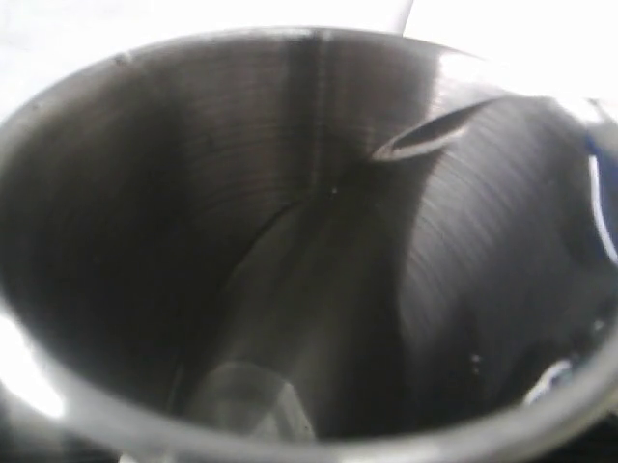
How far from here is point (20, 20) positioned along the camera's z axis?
381mm

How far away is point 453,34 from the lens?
49.2 centimetres

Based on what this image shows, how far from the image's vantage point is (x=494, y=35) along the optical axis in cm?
43.7

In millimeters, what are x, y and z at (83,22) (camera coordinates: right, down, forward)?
(-189, -159, 407)

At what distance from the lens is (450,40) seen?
492 millimetres

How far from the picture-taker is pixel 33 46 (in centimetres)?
37.7

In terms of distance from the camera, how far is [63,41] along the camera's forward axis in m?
0.391

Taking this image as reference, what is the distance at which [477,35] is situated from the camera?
18.10 inches

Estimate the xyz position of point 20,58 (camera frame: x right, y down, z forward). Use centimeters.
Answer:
(-22.0, -11.7, 36.9)

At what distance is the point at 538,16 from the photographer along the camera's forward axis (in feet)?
1.320

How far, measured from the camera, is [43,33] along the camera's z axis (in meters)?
0.386
